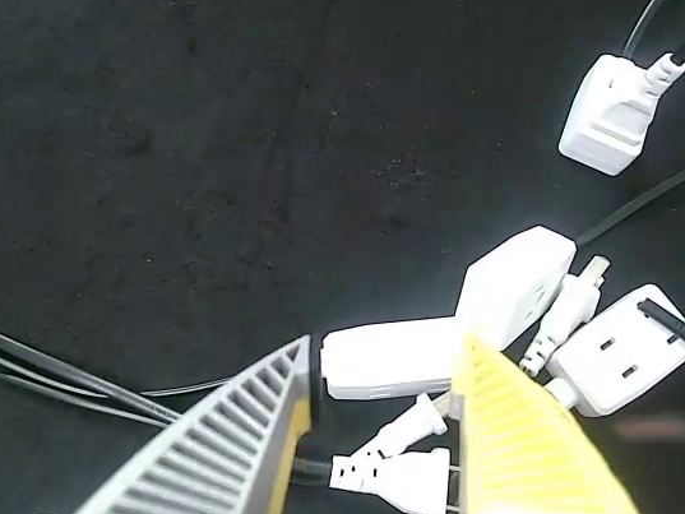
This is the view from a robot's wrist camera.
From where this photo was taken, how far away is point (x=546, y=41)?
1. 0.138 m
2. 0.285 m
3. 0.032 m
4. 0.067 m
2

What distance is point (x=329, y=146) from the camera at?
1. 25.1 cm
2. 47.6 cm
1

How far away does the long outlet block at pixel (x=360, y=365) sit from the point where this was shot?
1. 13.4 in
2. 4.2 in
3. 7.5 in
3

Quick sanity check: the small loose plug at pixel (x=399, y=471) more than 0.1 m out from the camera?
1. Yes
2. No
1

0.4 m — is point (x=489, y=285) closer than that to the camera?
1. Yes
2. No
1

